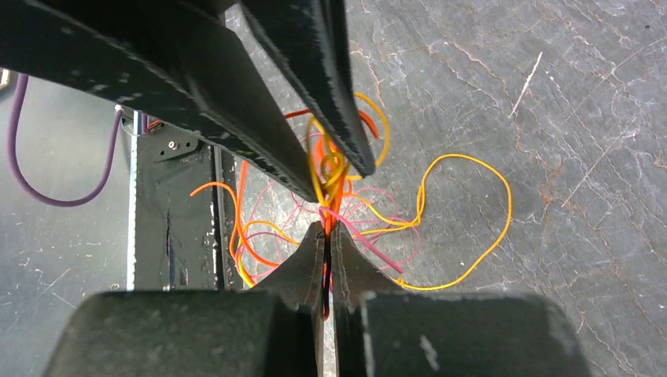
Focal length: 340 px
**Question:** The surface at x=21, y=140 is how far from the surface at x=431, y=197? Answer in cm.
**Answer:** 65.2 cm

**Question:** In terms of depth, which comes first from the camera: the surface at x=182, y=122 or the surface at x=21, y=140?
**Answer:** the surface at x=182, y=122

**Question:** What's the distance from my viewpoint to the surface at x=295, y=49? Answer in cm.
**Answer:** 8.2 cm

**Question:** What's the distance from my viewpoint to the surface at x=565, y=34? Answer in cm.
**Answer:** 30.7 cm

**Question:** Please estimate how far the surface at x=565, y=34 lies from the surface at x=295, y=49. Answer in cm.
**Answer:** 33.5 cm

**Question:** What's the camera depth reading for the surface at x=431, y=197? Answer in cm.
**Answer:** 31.4 cm

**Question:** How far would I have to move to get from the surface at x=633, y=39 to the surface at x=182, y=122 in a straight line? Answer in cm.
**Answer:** 37.4 cm

